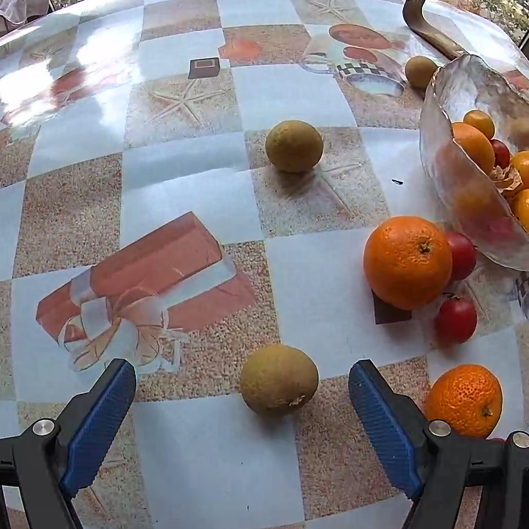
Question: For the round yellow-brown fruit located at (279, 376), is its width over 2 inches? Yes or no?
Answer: No

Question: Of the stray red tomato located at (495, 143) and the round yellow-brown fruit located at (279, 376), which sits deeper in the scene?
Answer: The stray red tomato

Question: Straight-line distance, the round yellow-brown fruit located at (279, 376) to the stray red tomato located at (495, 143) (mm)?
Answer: 186 millimetres

